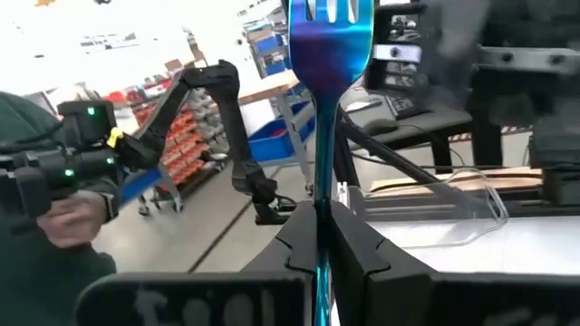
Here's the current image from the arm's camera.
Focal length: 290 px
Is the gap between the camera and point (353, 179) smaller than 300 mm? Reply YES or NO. NO
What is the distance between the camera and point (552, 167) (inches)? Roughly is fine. It's 19 in away.
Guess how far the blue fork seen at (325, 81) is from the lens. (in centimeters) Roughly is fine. 9 cm, roughly.
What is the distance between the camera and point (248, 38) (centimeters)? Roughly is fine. Roughly 427 cm from the viewpoint.
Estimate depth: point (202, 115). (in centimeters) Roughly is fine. 446 cm.
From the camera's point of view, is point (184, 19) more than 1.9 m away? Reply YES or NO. YES
